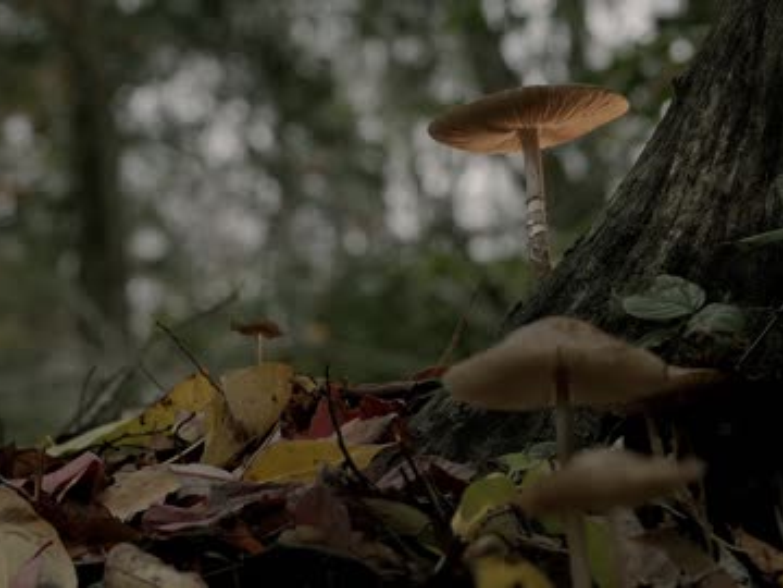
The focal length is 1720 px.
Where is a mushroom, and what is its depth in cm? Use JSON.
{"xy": [529, 136], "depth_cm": 61.3}
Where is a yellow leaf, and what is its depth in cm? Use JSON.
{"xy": [146, 419], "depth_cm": 63.4}
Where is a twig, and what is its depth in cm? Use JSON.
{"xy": [340, 436], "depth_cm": 46.4}
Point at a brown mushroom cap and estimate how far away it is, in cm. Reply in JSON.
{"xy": [581, 360], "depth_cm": 41.2}
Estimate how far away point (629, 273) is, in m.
0.52
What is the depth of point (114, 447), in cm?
63.2
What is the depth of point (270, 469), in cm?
51.7
